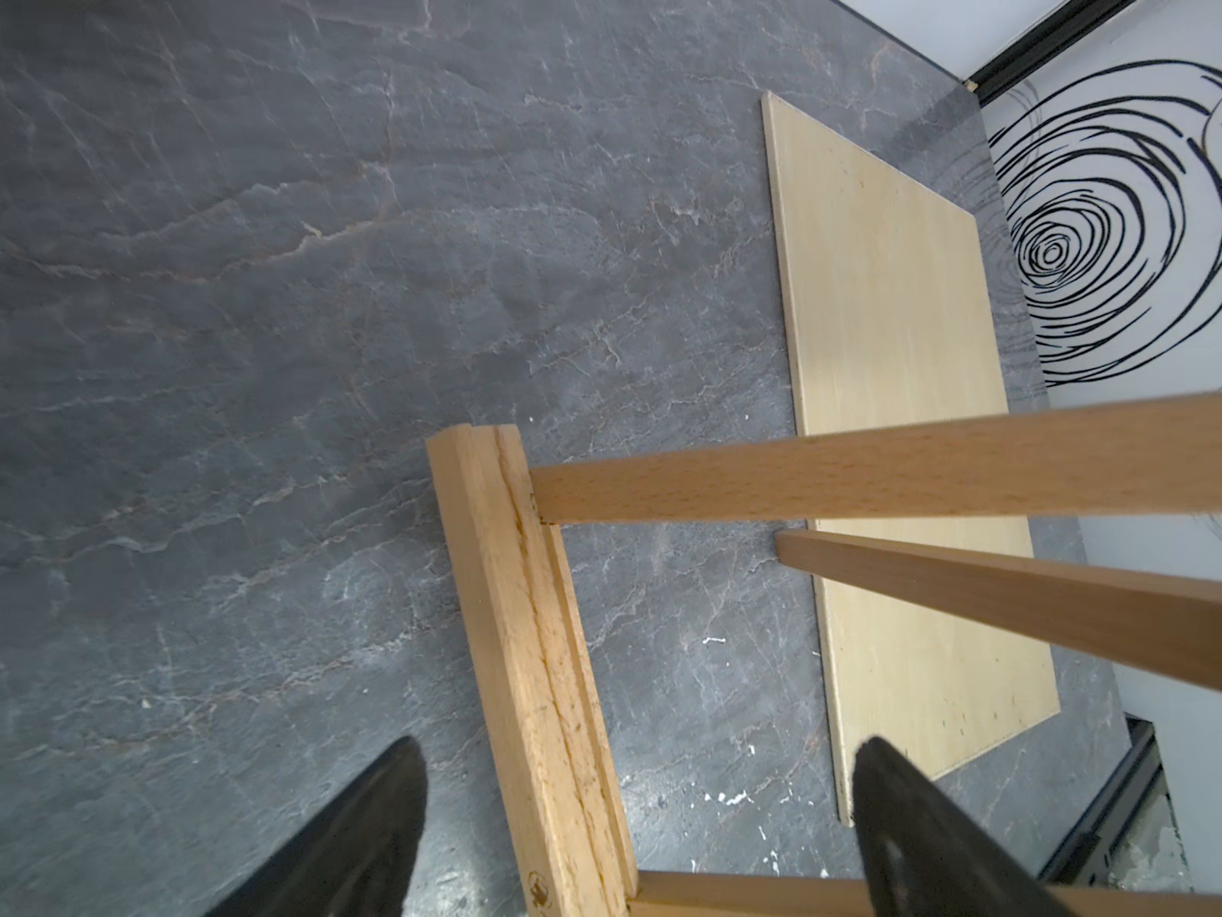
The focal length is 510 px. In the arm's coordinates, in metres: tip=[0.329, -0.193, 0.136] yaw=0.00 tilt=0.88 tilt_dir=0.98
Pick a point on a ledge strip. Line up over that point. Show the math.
Ledge strip: pixel (532, 634)
Spot straight below the gripper: (511, 692)
Offset right in the image ≈ 0.006 m
Offset up in the image ≈ 0.016 m
Image right, in the arm's axes = (cos(yaw), sin(yaw)) = (cos(0.00), sin(0.00)) = (1.000, 0.000)
Image up, in the arm's axes = (-sin(yaw), cos(yaw)) = (0.000, 1.000)
Move = offset right × image right + offset up × image up = 0.006 × (1.000, 0.000) + 0.016 × (0.000, 1.000) = (0.006, 0.016) m
Target = tip + move = (0.329, -0.193) + (0.006, 0.016) = (0.335, -0.177) m
Distance to move = √(0.006² + 0.016²) = 0.017 m
Lined up to begin with (within 0.02 m)? 0.017 < 0.02, so yes
